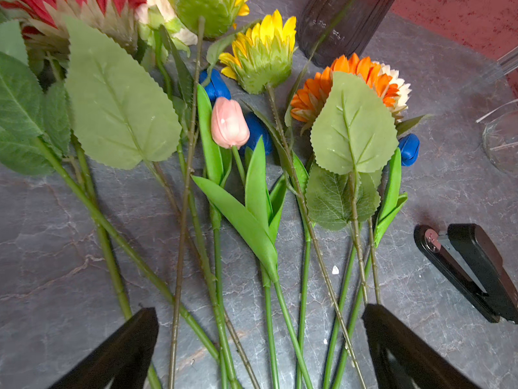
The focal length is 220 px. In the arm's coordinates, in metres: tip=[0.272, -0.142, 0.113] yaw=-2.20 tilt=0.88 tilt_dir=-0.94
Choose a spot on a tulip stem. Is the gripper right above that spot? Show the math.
Tulip stem: pixel (234, 149)
Where the gripper would land: (221, 299)
Gap right in the picture ≈ 0.002 m
Gap up in the picture ≈ 0.121 m
Picture right, in the arm's axes = (cos(yaw), sin(yaw)) = (cos(-2.20), sin(-2.20)) = (-0.589, -0.808)
Picture up, in the arm's axes = (-sin(yaw), cos(yaw)) = (0.808, -0.589)
Move = gap right × picture right + gap up × picture up = 0.002 × (-0.589, -0.808) + 0.121 × (0.808, -0.589) = (0.097, -0.073) m
New position = tip + move = (0.272, -0.142) + (0.097, -0.073) = (0.369, -0.215) m
Distance to move = √(0.097² + (-0.073)²) = 0.121 m
Lined up (within 0.02 m)? 0.121 ≥ 0.02, so no
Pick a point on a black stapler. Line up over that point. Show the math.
Black stapler: pixel (491, 293)
Where the gripper would land: (221, 299)
Gap right in the picture ≈ 0.327 m
Gap up in the picture ≈ -0.002 m
Picture right, in the arm's axes = (cos(yaw), sin(yaw)) = (cos(-2.20), sin(-2.20)) = (-0.589, -0.808)
Picture up, in the arm's axes = (-sin(yaw), cos(yaw)) = (0.808, -0.589)
Move = gap right × picture right + gap up × picture up = 0.327 × (-0.589, -0.808) + (-0.002) × (0.808, -0.589) = (-0.194, -0.263) m
New position = tip + move = (0.272, -0.142) + (-0.194, -0.263) = (0.078, -0.405) m
Distance to move = √((-0.194)² + (-0.263)²) = 0.327 m
Already lined up (within 0.02 m)? 0.327 ≥ 0.02, so no
